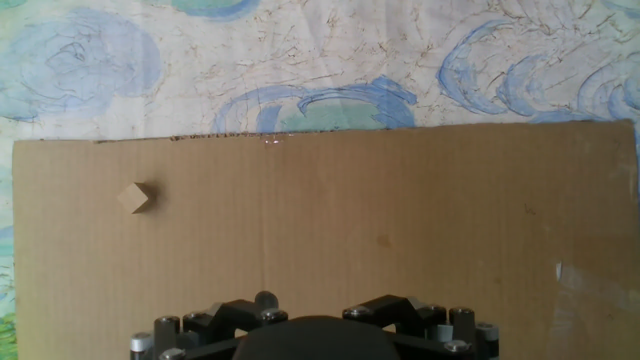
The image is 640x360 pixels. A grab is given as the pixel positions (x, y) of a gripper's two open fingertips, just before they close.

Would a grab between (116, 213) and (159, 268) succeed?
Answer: No

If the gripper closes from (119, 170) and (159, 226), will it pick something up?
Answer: Yes

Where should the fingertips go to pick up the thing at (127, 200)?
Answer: [[119, 213], [159, 182]]

